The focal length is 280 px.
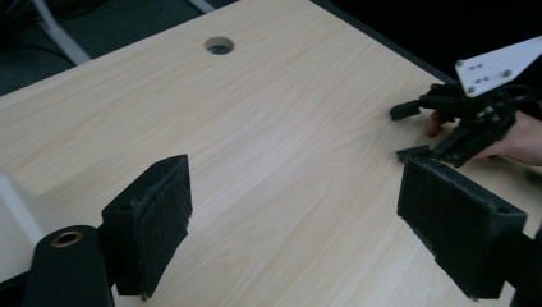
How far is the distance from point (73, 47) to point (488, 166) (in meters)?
1.514

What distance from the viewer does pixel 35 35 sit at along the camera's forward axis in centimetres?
122.5

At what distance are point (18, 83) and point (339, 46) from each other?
1240mm

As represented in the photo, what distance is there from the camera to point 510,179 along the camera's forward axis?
39.3cm

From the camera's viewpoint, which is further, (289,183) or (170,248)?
(289,183)

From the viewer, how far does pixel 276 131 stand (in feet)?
1.257

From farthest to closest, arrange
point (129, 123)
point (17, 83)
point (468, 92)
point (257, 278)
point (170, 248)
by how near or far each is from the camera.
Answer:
point (17, 83) → point (129, 123) → point (468, 92) → point (257, 278) → point (170, 248)

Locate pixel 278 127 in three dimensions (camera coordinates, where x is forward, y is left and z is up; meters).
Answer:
(0.387, -0.012, 0.036)

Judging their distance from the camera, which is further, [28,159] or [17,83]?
[17,83]

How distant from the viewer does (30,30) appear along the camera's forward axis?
1.237 metres

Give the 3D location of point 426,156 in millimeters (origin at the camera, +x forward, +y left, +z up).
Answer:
(348, -198, -5)

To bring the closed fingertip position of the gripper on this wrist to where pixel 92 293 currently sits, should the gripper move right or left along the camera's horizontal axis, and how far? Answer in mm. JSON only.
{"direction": "left", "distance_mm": 42}

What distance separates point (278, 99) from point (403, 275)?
27.8cm

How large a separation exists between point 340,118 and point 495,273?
1.179 feet

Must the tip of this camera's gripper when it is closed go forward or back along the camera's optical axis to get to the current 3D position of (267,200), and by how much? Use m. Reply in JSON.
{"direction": "forward", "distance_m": 0.212}

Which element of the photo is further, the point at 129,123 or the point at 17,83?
the point at 17,83

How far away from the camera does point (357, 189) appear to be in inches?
13.77

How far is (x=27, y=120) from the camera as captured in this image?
13.31 inches

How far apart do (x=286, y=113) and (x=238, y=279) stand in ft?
0.760

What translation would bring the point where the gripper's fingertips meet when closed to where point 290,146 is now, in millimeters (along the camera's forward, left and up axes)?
(259, -18, 15)

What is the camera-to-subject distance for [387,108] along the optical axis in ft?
1.447

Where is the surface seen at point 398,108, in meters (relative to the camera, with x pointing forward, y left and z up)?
(0.406, -0.189, 0.066)

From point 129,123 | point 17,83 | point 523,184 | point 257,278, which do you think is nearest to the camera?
point 257,278

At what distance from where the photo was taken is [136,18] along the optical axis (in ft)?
4.522

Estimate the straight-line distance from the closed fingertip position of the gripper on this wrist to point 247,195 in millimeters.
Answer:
219

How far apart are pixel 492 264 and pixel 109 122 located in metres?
0.392

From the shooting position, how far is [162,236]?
7.6 centimetres
